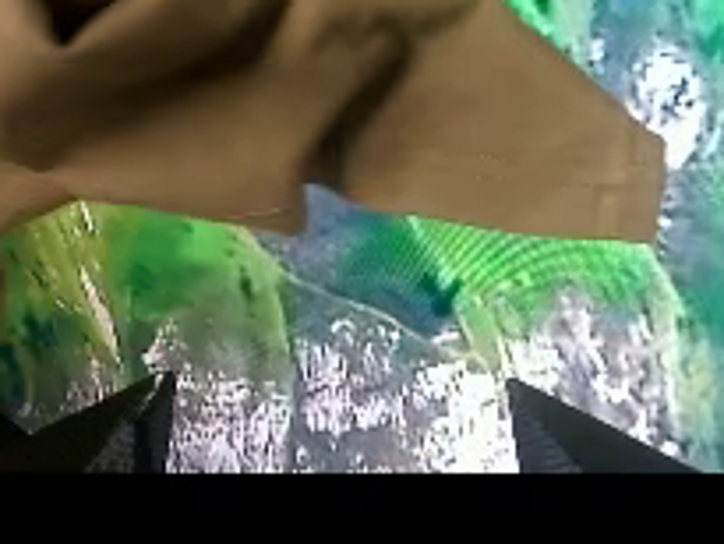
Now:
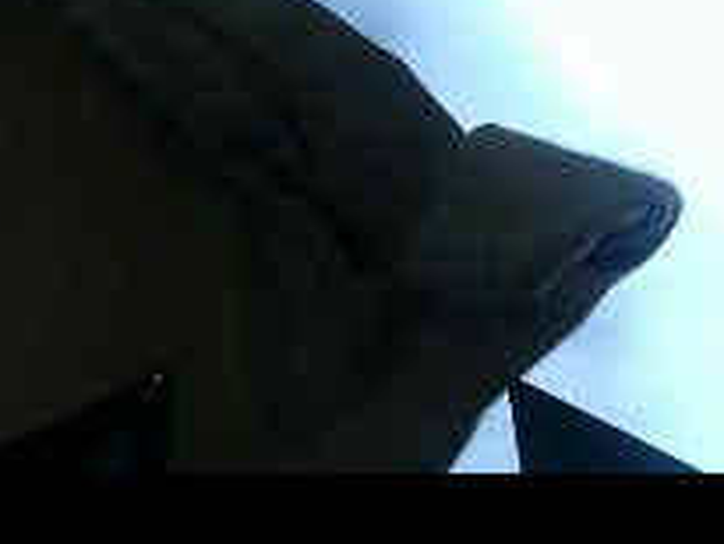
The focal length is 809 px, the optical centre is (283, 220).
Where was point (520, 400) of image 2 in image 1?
on the gripper
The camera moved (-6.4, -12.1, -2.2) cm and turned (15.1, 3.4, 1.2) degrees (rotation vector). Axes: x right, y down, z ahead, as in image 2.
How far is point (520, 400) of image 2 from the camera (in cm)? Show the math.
Same point in image 1: it moves with the camera, so can't triangulate
Depth ≈ 18.3 cm
